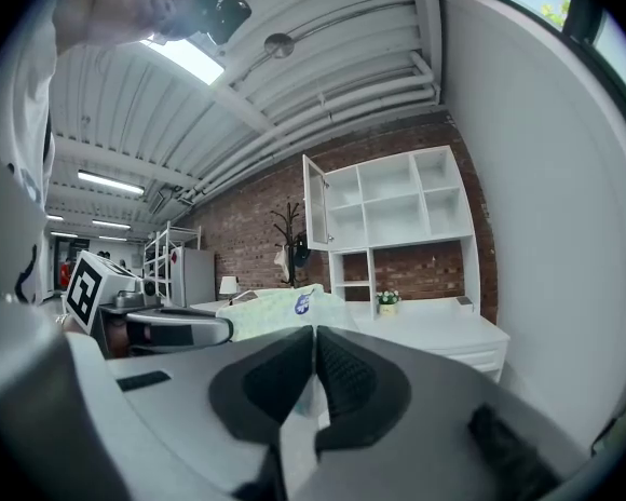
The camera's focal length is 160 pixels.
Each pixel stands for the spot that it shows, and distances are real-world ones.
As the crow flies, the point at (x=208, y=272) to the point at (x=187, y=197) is 1.50 m.
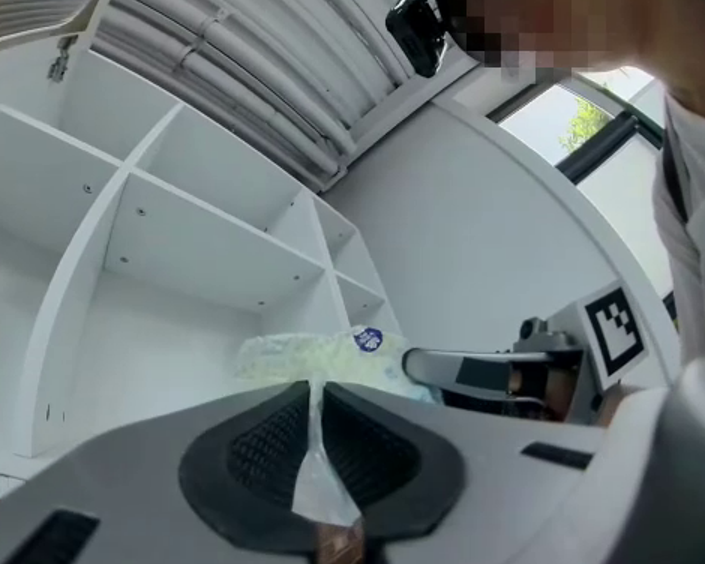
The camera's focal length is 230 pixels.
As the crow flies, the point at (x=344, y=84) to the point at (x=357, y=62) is 0.18 m.
